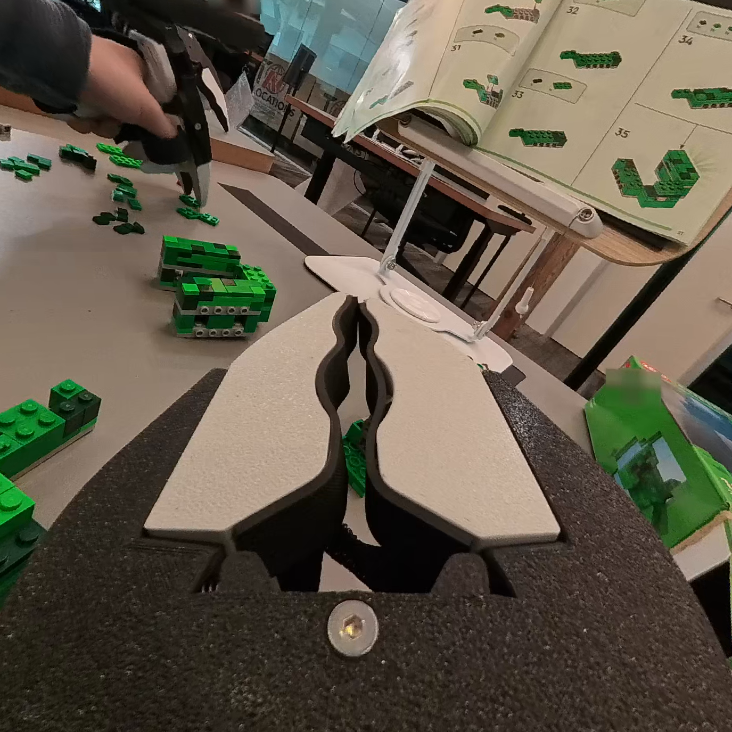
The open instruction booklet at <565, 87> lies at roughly 351 mm from the camera.
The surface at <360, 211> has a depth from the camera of 4168 mm.
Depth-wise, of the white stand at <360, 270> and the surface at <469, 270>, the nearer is the white stand at <360, 270>.
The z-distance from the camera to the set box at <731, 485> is 245 mm.
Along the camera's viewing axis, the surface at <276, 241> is 458 mm out.
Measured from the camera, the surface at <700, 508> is 238 mm away.
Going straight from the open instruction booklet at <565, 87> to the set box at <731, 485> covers 321 mm.
